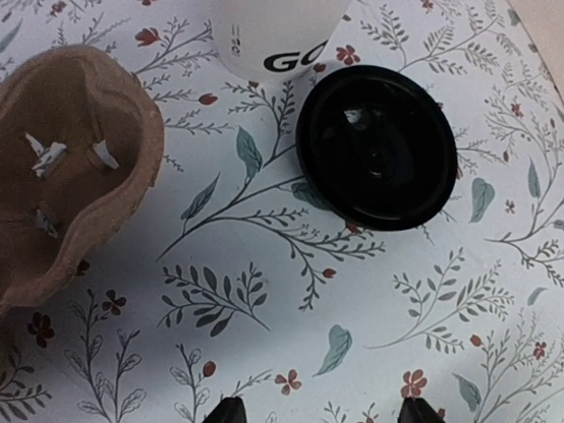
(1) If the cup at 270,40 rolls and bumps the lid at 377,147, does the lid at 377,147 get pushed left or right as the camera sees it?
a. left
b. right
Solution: b
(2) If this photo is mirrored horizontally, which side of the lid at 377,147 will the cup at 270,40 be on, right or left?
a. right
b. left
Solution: a
